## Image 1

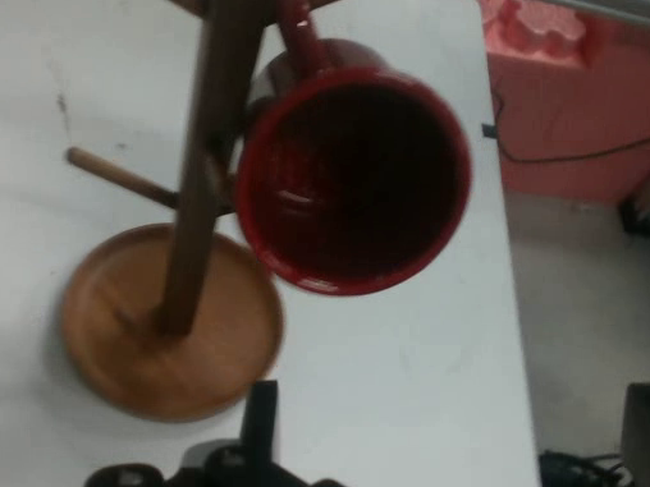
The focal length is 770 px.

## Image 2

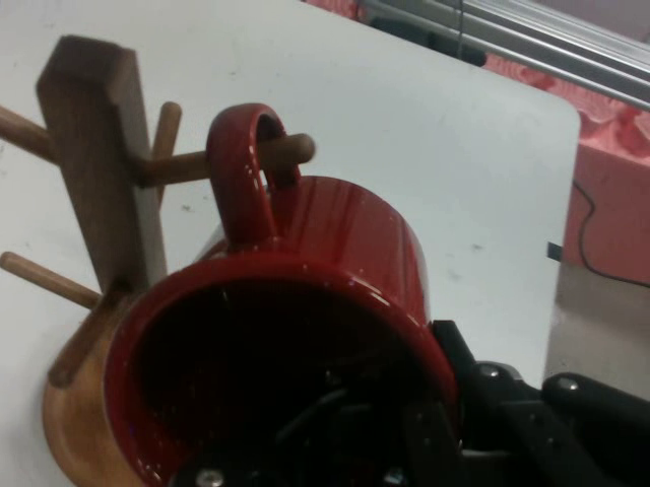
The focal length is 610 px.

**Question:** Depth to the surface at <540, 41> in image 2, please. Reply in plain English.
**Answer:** Maybe 87.0 cm.

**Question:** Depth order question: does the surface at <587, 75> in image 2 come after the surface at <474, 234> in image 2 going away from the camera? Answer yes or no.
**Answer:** Yes

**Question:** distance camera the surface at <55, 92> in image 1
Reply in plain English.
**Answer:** Maybe 63.4 cm.

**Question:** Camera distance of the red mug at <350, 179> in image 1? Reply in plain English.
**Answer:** Close to 40.2 cm.

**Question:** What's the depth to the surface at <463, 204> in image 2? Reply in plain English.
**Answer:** Looks like 58.8 cm.

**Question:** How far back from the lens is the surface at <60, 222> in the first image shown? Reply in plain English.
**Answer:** 56.3 cm, roughly.

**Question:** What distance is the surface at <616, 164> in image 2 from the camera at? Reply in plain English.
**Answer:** Close to 106.4 cm.

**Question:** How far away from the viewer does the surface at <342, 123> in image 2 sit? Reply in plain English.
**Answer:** Around 61.5 cm.

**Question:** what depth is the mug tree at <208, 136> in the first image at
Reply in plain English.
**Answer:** Approximately 36.1 cm.

